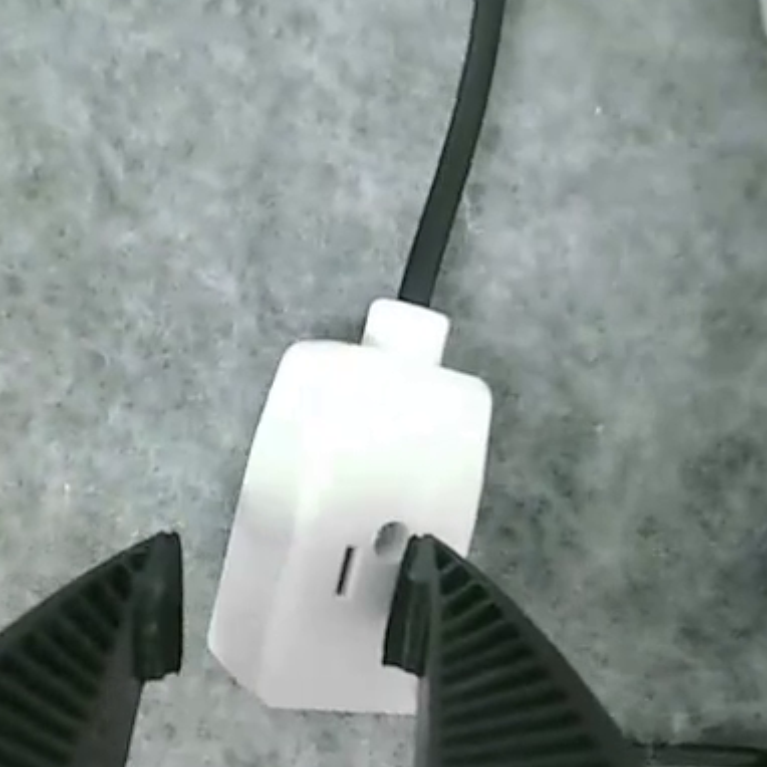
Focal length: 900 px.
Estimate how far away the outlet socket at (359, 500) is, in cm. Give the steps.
Real span ≈ 6.0 cm
Edges: (307, 709), (408, 304)
Span in pixels = √((408 - 307)² + (709 - 304)²) = 417 px
Distance from the camera = focal length · real span / span in pixels = 900 · 6.0 / 417 = 12.9 cm
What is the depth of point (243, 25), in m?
0.14
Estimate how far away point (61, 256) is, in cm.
14.1
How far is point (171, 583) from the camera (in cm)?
11.5
